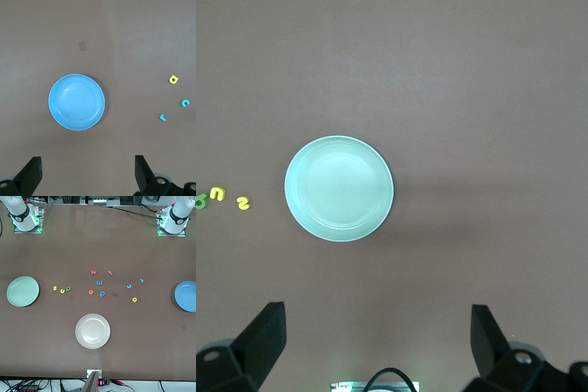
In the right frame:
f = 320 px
Side to side, the width of the green plate at pixel column 340, row 188 is about 20.0 cm.
